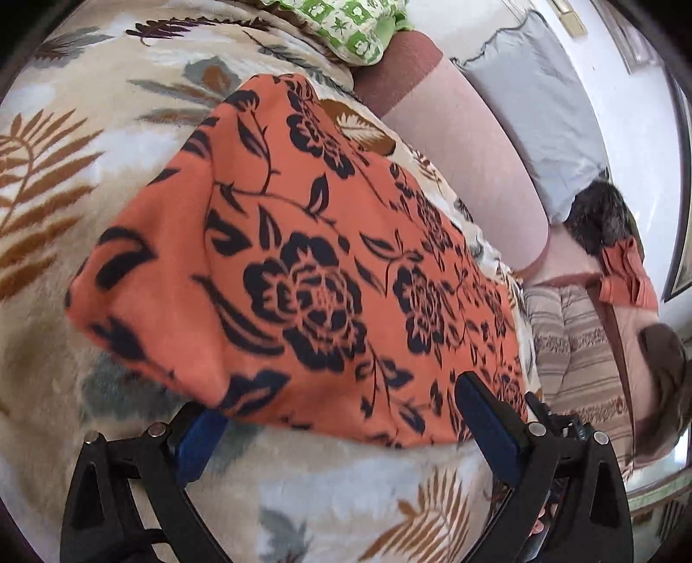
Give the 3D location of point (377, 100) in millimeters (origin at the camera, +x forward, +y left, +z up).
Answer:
(397, -62, 371)

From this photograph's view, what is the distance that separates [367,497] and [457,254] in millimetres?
281

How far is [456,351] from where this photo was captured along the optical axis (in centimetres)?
23.1

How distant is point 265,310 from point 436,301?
0.539ft

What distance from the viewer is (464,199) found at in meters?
0.546

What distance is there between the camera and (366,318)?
0.516ft

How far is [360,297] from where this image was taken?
0.521 feet

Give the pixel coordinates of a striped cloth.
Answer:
(575, 354)

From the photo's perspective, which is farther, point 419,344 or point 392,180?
point 392,180

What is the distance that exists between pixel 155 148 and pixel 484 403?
20.8 cm

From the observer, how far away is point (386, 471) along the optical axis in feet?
0.485

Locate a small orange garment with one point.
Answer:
[626,277]

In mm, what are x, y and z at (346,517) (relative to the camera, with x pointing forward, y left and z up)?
(114, -1, -126)

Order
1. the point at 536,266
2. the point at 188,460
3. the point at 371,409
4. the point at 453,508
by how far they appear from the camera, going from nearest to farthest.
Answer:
the point at 188,460 < the point at 371,409 < the point at 453,508 < the point at 536,266

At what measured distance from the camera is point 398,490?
0.483 feet

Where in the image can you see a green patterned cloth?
[350, 26]

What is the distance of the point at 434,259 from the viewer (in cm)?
25.4

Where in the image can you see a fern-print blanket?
[87, 182]

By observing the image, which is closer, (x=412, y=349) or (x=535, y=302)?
(x=412, y=349)

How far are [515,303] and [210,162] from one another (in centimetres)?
65.5

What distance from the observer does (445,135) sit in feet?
1.444
